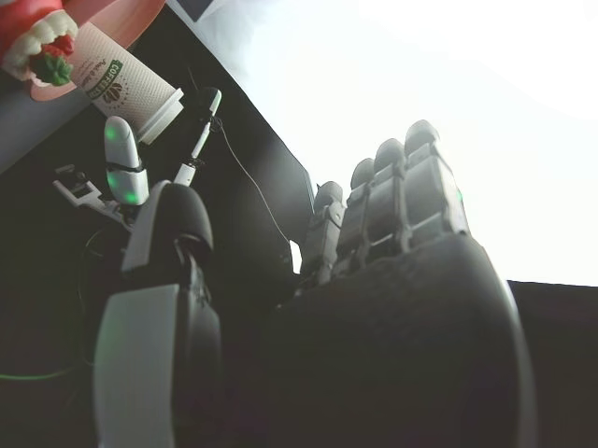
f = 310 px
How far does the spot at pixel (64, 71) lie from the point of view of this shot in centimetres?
~20.4 cm
